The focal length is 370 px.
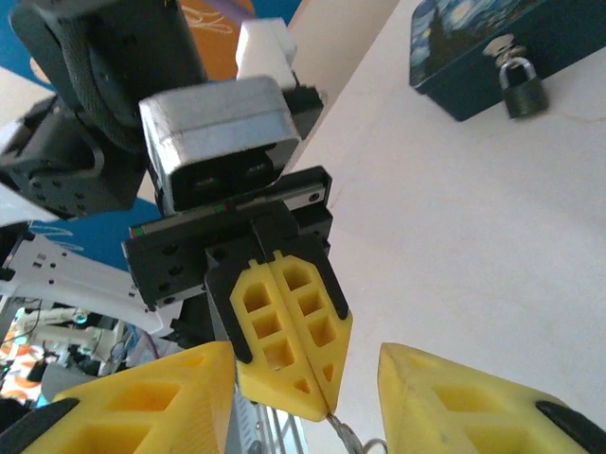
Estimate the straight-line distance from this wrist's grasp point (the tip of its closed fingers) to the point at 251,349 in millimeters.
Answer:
49

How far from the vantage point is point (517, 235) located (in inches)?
11.80

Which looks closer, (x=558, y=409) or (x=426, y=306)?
(x=558, y=409)

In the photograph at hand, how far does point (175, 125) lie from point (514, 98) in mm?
323

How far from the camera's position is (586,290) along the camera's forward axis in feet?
0.806

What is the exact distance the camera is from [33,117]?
23.8 cm

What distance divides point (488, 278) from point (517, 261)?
1.06 inches

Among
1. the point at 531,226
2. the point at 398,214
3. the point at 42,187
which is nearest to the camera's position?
the point at 42,187

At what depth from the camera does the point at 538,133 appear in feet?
1.043

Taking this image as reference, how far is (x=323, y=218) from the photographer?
195mm

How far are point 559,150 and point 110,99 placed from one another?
32.3 cm

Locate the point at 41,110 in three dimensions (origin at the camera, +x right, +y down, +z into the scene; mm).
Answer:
(-167, -75, 237)

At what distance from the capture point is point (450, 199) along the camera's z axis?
0.372m

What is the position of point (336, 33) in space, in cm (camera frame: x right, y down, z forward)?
(6.7, -35.3, 67.8)

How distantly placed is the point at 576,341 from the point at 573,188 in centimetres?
11.3

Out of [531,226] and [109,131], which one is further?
[531,226]

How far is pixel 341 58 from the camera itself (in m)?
0.702

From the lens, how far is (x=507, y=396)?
0.213 feet

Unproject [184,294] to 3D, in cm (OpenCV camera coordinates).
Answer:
(-5.7, 3.4, 18.3)

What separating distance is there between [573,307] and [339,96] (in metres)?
0.528

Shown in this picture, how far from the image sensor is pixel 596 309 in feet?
0.779

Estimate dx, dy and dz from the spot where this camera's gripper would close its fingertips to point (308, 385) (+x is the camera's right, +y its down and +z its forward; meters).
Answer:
(0.001, 0.026, 0.044)

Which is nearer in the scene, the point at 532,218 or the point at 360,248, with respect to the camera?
the point at 532,218

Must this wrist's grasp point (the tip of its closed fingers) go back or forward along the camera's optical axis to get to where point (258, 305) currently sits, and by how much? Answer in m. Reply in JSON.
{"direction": "forward", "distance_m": 0.059}

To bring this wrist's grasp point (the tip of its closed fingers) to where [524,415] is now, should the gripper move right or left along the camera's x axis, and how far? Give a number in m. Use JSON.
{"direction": "right", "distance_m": 0.035}

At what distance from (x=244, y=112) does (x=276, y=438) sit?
1.488 feet

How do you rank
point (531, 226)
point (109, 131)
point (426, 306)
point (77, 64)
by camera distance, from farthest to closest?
1. point (426, 306)
2. point (531, 226)
3. point (109, 131)
4. point (77, 64)
